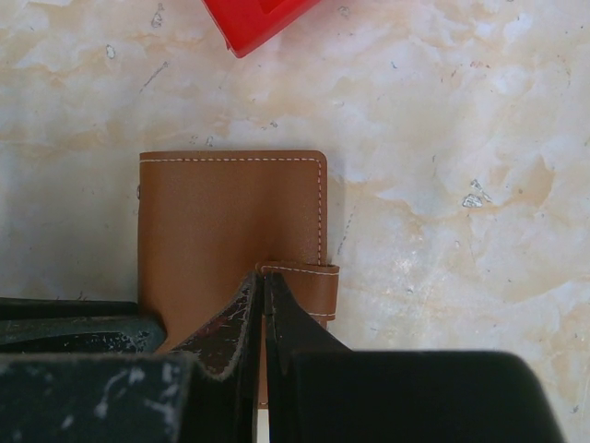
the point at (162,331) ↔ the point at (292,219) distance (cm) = 7
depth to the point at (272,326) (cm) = 9
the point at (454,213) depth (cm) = 17
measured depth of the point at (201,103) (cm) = 17
